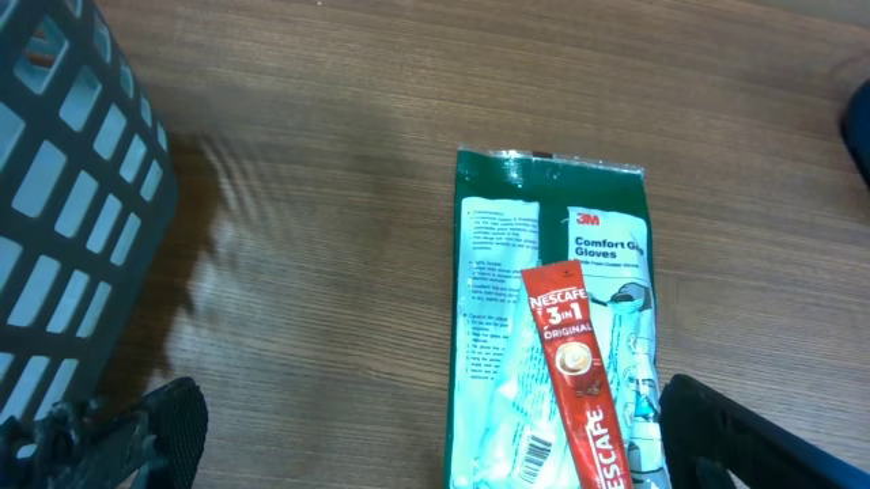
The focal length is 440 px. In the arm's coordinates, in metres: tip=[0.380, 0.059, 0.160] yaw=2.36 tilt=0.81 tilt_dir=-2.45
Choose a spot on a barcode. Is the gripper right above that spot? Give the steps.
Barcode: pixel (538, 447)
Spot straight below the gripper: (405, 404)
Offset right in the picture ~ 0.066 m
Offset up in the picture ~ -0.020 m
Picture right, in the arm's axes = (cos(yaw), sin(yaw)) = (cos(2.36), sin(2.36)) = (-0.710, 0.704)
Picture up, in the arm's axes = (-sin(yaw), cos(yaw)) = (-0.704, -0.710)
Move = offset right * picture right + offset up * picture up = 0.066 * (-0.710, 0.704) + (-0.020) * (-0.704, -0.710) = (-0.033, 0.061) m
Target = tip + move = (0.380, 0.059) + (-0.033, 0.061) = (0.347, 0.120) m
Distance to move = sqrt((-0.033)**2 + 0.061**2) = 0.069 m
Lined up (within 0.02 m)? 0.069 >= 0.02, so no
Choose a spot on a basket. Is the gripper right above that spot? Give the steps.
Basket: pixel (89, 188)
Spot straight below the gripper: (405, 404)
Offset right in the picture ~ -0.137 m
Offset up in the picture ~ 0.083 m
Picture right, in the arm's axes = (cos(yaw), sin(yaw)) = (cos(2.36), sin(2.36)) = (-0.710, 0.704)
Picture up, in the arm's axes = (-sin(yaw), cos(yaw)) = (-0.704, -0.710)
Move = offset right * picture right + offset up * picture up = -0.137 * (-0.710, 0.704) + 0.083 * (-0.704, -0.710) = (0.039, -0.155) m
Target = tip + move = (0.380, 0.059) + (0.039, -0.155) = (0.419, -0.096) m
Distance to move = sqrt(0.039**2 + (-0.155)**2) = 0.160 m
Lined up (within 0.02 m)? 0.160 >= 0.02, so no
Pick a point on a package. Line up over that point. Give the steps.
Package: pixel (551, 209)
Spot straight below the gripper: (405, 404)
Offset right in the picture ~ 0.092 m
Offset up in the picture ~ 0.122 m
Picture right, in the arm's axes = (cos(yaw), sin(yaw)) = (cos(2.36), sin(2.36)) = (-0.710, 0.704)
Picture up, in the arm's axes = (-sin(yaw), cos(yaw)) = (-0.704, -0.710)
Move = offset right * picture right + offset up * picture up = 0.092 * (-0.710, 0.704) + 0.122 * (-0.704, -0.710) = (-0.151, -0.022) m
Target = tip + move = (0.380, 0.059) + (-0.151, -0.022) = (0.229, 0.037) m
Distance to move = sqrt((-0.151)**2 + (-0.022)**2) = 0.153 m
Lined up already (within 0.02 m)? 0.153 >= 0.02, so no
